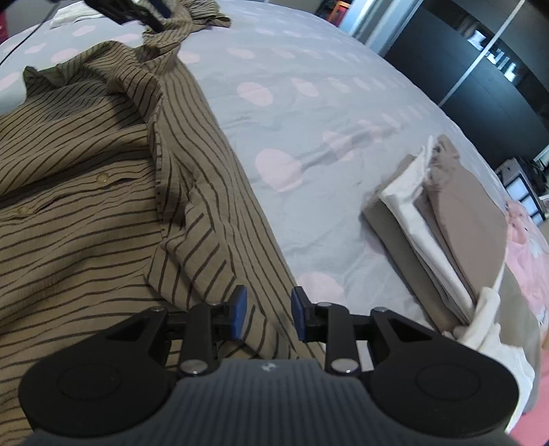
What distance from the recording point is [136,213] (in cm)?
20.9

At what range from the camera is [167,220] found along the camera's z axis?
0.727ft

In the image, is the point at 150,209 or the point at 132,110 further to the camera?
the point at 132,110

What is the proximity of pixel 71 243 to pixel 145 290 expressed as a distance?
0.079 m

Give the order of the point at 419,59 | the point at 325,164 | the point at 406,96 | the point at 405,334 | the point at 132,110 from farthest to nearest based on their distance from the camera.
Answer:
the point at 419,59 > the point at 406,96 > the point at 325,164 > the point at 132,110 > the point at 405,334

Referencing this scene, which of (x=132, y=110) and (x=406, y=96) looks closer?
(x=132, y=110)

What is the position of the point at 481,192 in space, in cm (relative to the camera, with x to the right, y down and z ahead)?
(36.3, -6.4, 32.6)

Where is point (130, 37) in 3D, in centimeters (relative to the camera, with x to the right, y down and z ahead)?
(-32.5, -44.7, 39.7)

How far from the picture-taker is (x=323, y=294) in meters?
0.268

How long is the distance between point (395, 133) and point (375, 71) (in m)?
0.505

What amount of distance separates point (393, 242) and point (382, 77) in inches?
34.16

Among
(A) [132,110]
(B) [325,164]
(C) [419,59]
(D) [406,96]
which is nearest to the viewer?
(A) [132,110]

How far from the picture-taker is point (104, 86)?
26.4 cm

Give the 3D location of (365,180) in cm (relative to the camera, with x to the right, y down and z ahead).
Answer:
(15.7, -8.2, 39.6)

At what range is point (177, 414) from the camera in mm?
39

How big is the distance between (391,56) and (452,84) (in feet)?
2.108

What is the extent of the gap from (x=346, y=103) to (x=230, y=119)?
32.2 centimetres

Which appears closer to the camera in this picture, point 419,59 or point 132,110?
point 132,110

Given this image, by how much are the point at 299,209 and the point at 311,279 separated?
0.293 feet

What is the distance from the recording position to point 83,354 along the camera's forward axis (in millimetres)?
50

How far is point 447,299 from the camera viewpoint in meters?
0.279

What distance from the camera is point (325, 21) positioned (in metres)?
1.174

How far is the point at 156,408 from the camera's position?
4.0cm
